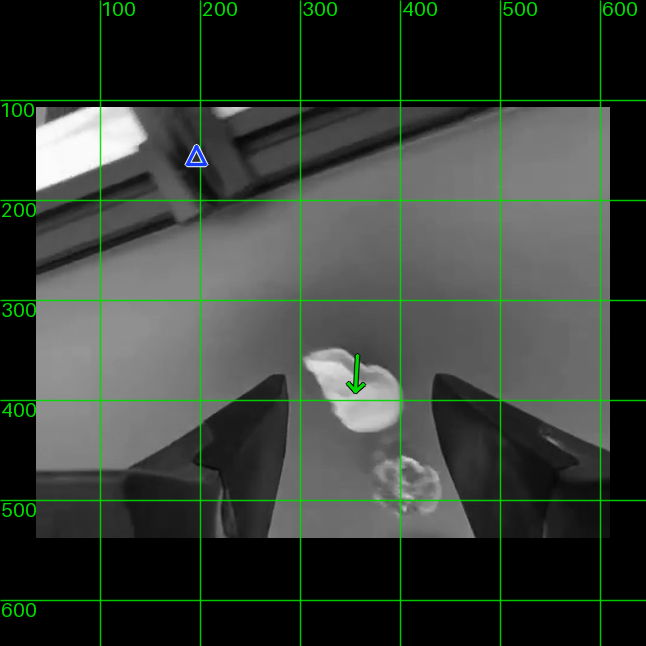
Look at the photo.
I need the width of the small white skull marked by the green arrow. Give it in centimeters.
1.9 cm.

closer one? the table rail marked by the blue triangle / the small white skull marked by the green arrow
The table rail.

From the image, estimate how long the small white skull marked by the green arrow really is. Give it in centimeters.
2.9 cm.

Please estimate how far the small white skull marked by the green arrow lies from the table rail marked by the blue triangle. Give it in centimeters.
7.5 cm.

